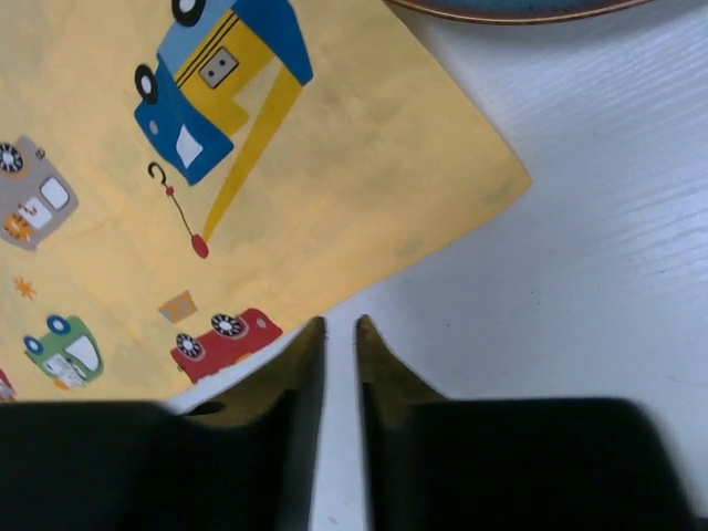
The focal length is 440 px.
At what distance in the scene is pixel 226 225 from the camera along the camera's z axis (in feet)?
0.75

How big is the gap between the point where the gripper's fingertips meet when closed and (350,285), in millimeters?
70

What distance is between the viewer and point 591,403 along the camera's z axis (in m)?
0.03

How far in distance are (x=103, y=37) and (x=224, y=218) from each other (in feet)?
0.33

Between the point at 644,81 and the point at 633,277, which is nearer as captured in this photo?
the point at 644,81

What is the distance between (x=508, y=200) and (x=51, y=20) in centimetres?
23.3

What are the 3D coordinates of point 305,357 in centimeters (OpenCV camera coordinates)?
(-1.2, 2.1, 10.4)

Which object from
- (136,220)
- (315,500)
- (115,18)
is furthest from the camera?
(315,500)

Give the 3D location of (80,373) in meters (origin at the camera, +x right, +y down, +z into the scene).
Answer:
(-0.222, 0.084, 0.347)

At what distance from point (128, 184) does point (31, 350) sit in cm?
21.7

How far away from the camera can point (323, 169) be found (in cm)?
19.6

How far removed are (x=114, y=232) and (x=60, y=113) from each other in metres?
0.07

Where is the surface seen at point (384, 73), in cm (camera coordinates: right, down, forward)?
(1.1, -7.6, 17.0)

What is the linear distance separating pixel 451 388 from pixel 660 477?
20.3cm

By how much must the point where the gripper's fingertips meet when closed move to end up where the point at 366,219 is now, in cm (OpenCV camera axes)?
(1.0, -4.2, 5.0)

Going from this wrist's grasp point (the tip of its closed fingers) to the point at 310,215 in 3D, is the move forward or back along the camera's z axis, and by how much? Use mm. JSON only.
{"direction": "forward", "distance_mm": 60}

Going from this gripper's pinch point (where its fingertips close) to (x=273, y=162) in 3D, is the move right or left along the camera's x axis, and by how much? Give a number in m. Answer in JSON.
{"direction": "left", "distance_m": 0.033}

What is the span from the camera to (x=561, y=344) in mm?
194

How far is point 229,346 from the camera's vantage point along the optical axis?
0.27m

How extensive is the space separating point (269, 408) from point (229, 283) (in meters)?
0.18

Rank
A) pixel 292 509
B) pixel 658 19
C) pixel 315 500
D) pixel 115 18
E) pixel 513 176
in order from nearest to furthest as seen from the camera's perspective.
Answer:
pixel 292 509 → pixel 658 19 → pixel 513 176 → pixel 115 18 → pixel 315 500

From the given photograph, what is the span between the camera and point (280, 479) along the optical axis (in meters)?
0.07

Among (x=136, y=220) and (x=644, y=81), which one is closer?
(x=644, y=81)

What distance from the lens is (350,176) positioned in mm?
193

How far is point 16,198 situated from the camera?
278 millimetres

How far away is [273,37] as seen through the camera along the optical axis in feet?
0.57

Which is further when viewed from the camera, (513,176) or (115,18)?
(115,18)
